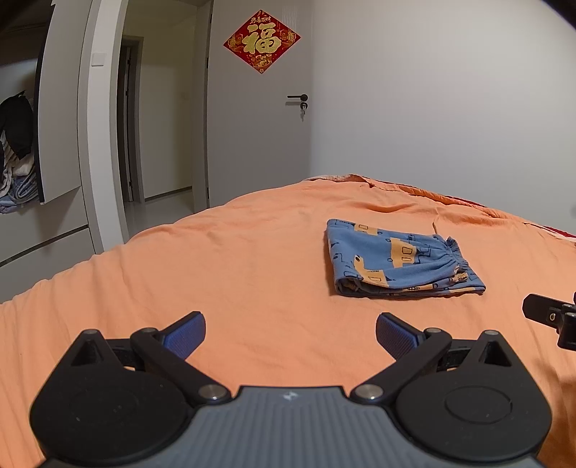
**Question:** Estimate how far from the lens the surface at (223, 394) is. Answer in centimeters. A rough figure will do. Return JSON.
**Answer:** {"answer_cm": 6}

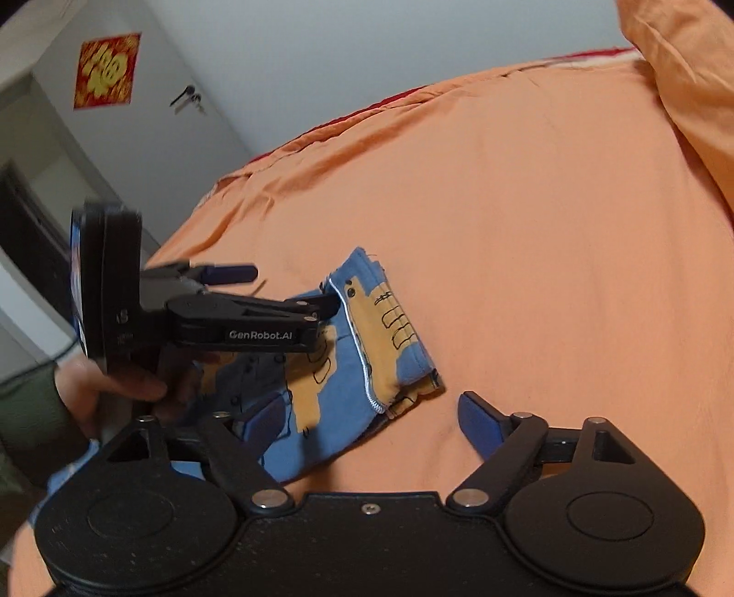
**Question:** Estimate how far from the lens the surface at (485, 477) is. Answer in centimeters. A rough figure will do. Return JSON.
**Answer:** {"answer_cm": 7}

